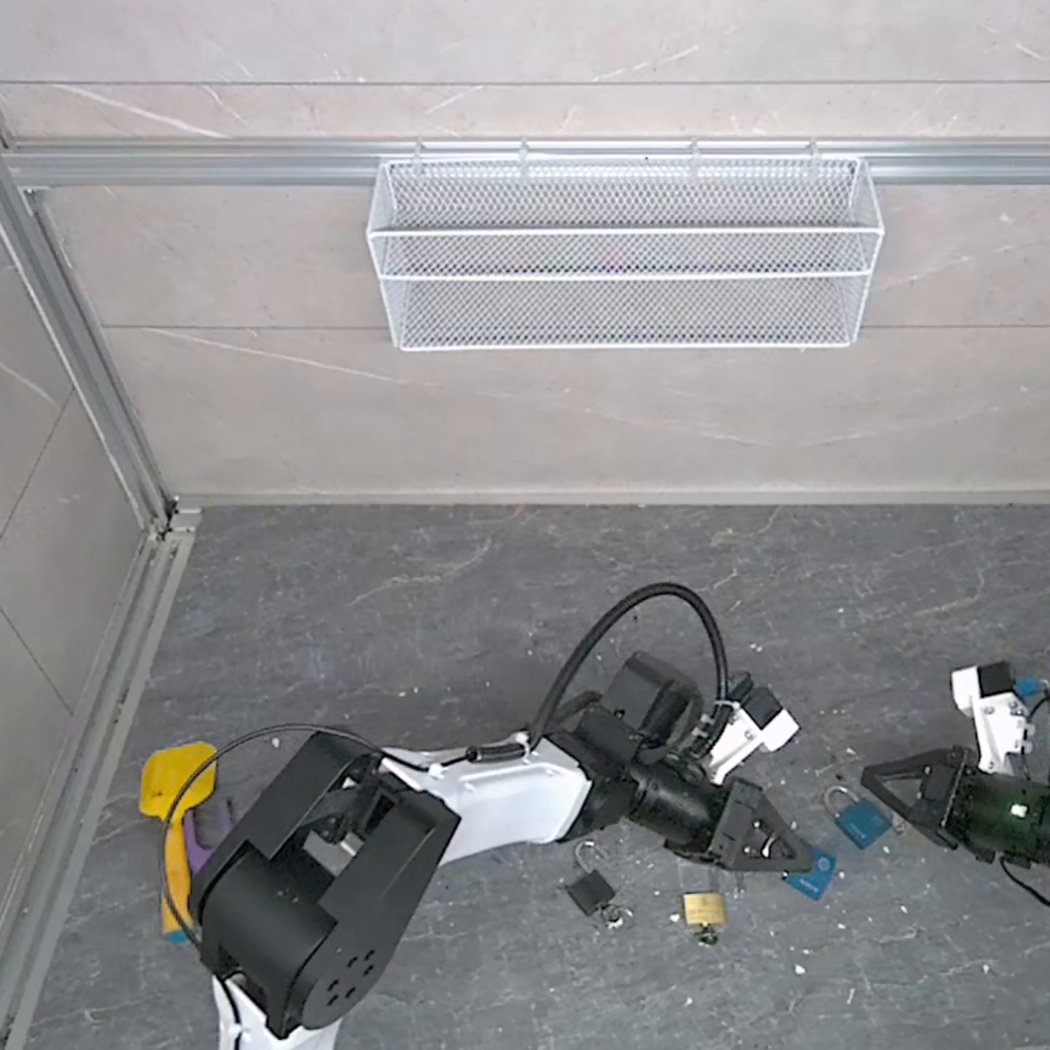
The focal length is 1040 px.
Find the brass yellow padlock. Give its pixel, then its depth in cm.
(702, 908), 91.1 cm
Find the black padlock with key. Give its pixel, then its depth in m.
(593, 894), 0.917 m
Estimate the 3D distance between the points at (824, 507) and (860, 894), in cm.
47.7
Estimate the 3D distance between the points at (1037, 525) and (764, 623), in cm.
36.8
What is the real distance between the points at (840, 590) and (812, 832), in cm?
30.1
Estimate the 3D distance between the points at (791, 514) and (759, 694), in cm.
41.8
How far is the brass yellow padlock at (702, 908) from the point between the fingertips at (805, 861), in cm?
11.6
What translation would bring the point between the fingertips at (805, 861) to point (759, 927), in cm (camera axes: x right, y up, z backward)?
-2.9, -7.2, -5.9
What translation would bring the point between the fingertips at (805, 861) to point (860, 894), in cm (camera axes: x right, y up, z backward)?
6.4, -5.0, -8.1
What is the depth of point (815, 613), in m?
1.133
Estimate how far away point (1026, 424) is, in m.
1.188
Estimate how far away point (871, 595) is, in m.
1.150
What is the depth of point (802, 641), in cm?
110.5
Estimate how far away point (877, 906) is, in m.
0.922
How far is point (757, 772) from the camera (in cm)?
100.6
